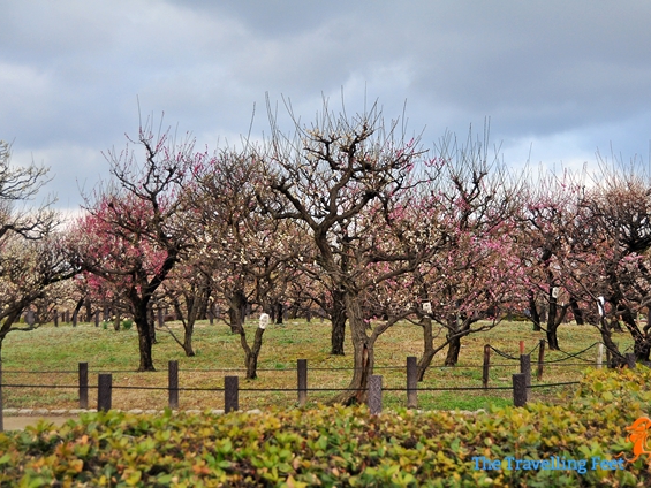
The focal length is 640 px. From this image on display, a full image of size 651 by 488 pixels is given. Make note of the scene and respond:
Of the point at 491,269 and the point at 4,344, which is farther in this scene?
the point at 4,344

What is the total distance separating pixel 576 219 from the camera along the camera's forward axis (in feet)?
94.7

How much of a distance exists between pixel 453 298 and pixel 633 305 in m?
6.36

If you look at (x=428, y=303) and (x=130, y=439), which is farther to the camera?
(x=428, y=303)

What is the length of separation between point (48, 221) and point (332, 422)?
18.1 meters

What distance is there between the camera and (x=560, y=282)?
998 inches

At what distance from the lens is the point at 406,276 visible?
896 inches

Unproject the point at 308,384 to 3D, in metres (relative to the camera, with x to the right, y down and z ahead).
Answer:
(-0.48, 3.94, 17.91)

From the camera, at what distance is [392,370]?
20928 mm

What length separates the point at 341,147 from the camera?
43.4ft

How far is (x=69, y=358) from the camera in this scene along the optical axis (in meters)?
27.5

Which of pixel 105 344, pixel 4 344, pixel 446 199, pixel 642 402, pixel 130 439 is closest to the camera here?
pixel 130 439

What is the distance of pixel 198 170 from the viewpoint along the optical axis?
23.4 meters

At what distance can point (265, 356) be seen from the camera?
25.1 metres

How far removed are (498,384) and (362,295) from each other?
4699mm

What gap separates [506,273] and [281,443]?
1936 centimetres

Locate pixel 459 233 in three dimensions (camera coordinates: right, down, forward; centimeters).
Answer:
(393, -32, 1885)

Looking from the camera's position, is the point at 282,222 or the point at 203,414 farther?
the point at 282,222

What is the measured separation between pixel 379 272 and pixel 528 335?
1236 cm

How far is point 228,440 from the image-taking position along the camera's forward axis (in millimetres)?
4541

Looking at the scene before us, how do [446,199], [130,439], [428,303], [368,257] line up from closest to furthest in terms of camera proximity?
[130,439] → [368,257] → [428,303] → [446,199]

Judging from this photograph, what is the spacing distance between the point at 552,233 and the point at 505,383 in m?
10.9

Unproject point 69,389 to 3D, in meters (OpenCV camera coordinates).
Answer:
(-7.54, 4.30, 18.89)
